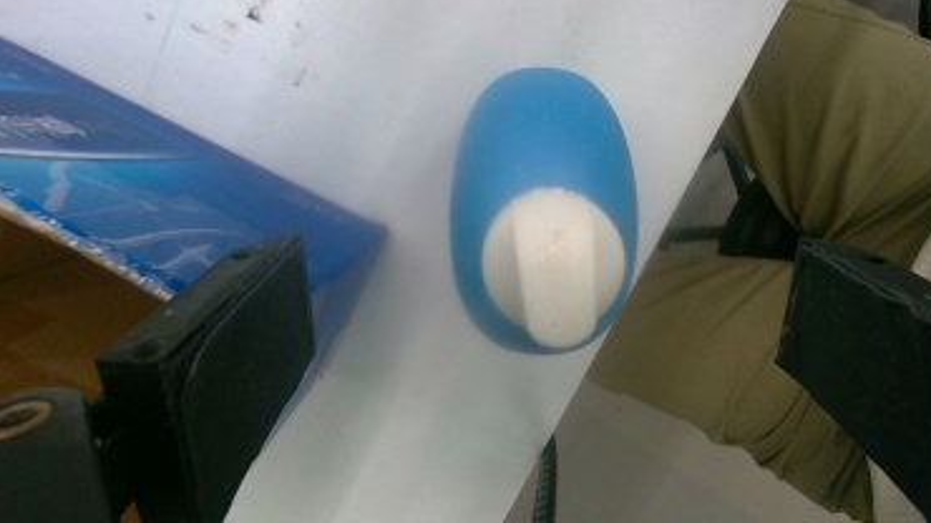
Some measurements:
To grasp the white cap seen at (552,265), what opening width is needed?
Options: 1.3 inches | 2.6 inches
1.3 inches
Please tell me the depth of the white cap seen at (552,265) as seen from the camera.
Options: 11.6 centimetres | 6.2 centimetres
11.6 centimetres
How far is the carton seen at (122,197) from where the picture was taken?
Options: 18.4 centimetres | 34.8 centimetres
18.4 centimetres
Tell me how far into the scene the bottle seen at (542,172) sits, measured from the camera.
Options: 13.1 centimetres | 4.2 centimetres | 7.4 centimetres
13.1 centimetres
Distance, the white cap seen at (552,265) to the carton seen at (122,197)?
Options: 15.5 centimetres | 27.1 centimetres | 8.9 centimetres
15.5 centimetres
